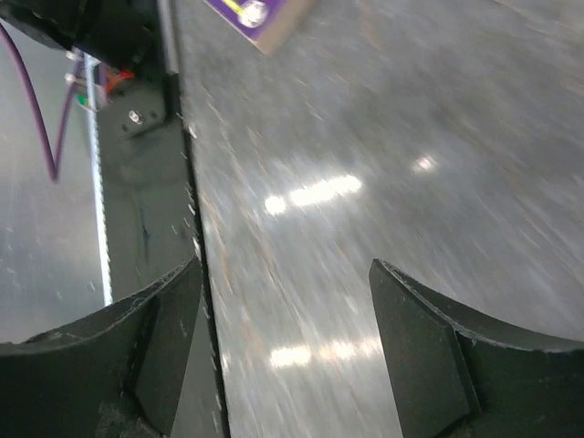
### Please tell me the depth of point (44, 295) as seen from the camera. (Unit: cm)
40.9 cm

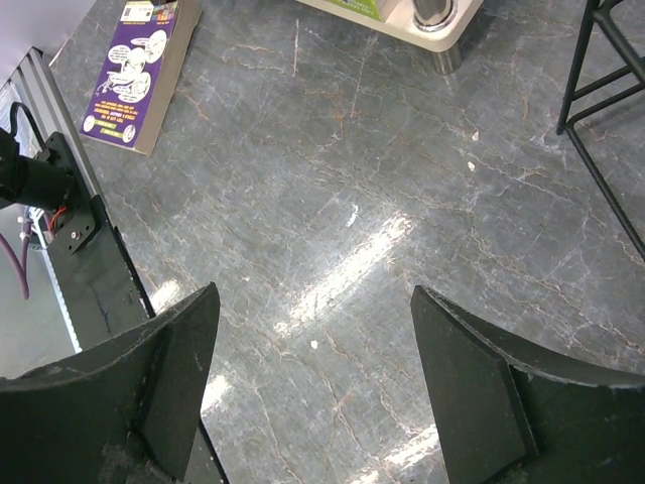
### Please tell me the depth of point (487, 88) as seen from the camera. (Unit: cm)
32.5 cm

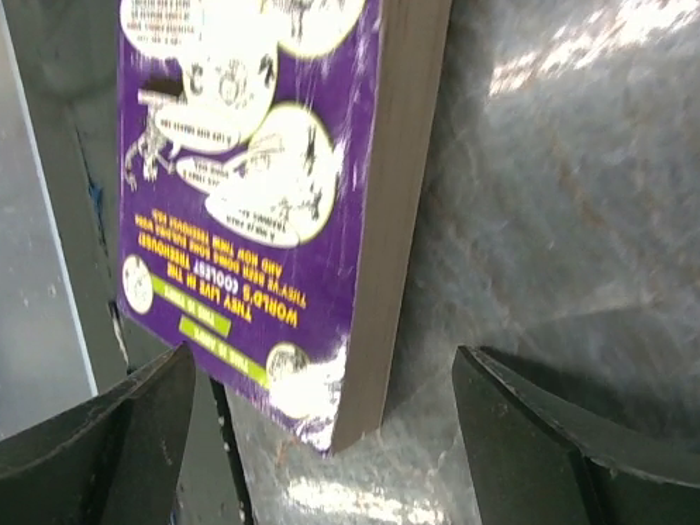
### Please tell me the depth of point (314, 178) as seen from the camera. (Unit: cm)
14.6 cm

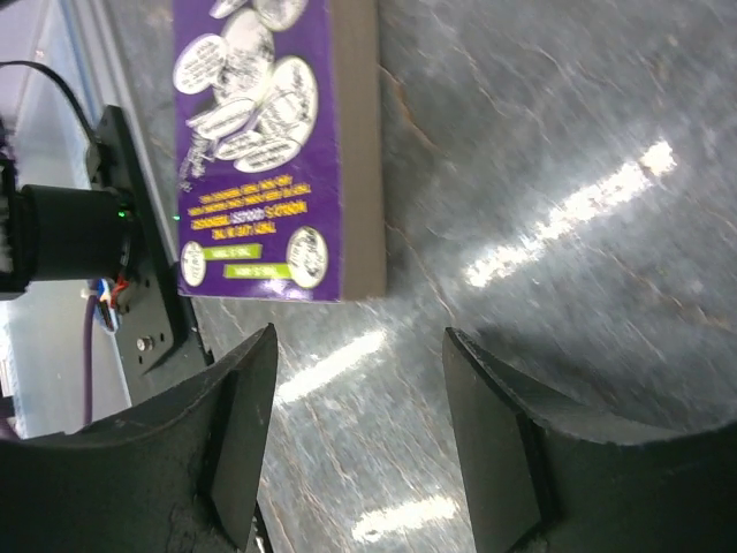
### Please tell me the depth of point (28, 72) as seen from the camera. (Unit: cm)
49.8 cm

